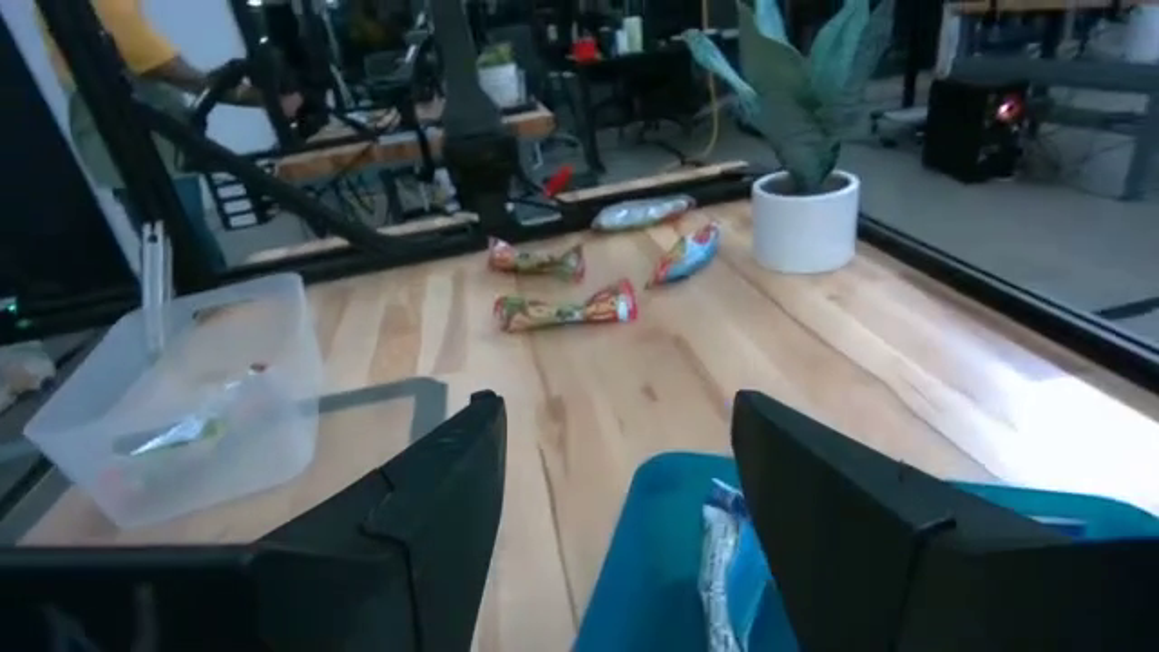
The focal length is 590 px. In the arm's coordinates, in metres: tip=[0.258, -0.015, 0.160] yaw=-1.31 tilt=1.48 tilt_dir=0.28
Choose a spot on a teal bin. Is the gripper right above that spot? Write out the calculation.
Teal bin: pixel (645, 616)
Where the gripper would land: below the image
Offset right in the image ≈ -0.010 m
Offset up in the image ≈ 0.082 m
Image right, in the arm's axes = (cos(yaw), sin(yaw)) = (cos(-1.31), sin(-1.31)) = (0.258, -0.966)
Image up, in the arm's axes = (-sin(yaw), cos(yaw)) = (0.966, 0.258)
Move = offset right × image right + offset up × image up = -0.010 × (0.258, -0.966) + 0.082 × (0.966, 0.258) = (0.077, 0.031) m
Target = tip + move = (0.258, -0.015) + (0.077, 0.031) = (0.335, 0.016) m
Length of the move = √(0.077² + 0.031²) = 0.083 m
Lined up (within 0.02 m)? 0.083 ≥ 0.02, so no
